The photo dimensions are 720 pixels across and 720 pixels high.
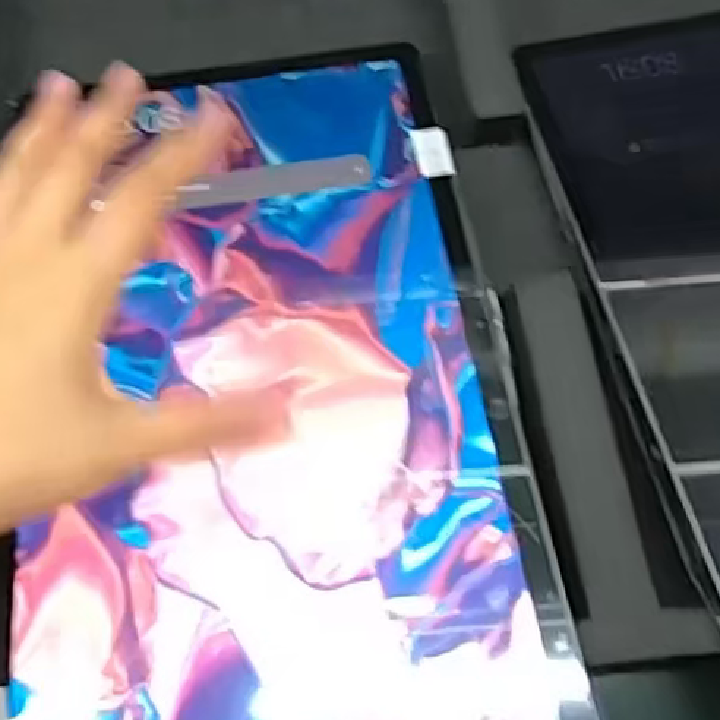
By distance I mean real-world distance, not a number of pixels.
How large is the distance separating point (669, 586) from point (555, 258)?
106mm

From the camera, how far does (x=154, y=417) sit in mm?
256

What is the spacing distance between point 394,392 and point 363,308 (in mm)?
31

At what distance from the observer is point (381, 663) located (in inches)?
10.46

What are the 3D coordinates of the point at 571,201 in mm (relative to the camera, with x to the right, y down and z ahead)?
(76, -59, 324)

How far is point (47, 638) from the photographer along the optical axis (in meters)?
0.27

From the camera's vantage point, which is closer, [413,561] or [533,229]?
[413,561]

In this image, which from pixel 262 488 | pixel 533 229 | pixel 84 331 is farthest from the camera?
pixel 533 229

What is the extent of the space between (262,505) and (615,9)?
24.9 centimetres

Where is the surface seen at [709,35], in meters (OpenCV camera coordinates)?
(0.141, -0.132, 0.353)

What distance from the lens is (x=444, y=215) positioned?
0.32m

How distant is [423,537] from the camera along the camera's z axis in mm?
279

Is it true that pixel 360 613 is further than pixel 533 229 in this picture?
No

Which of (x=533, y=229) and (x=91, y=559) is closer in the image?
(x=91, y=559)

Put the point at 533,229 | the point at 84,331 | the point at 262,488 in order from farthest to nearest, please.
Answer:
the point at 533,229
the point at 262,488
the point at 84,331

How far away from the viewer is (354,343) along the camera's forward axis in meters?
0.30

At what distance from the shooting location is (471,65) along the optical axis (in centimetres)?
32.9

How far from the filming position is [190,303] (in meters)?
0.31

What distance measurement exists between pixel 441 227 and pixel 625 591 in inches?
5.01

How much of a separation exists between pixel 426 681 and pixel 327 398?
8.4 cm

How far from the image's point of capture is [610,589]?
0.28 meters

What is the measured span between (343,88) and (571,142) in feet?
0.30

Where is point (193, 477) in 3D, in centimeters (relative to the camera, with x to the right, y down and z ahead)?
(-5.3, 3.5, 28.5)
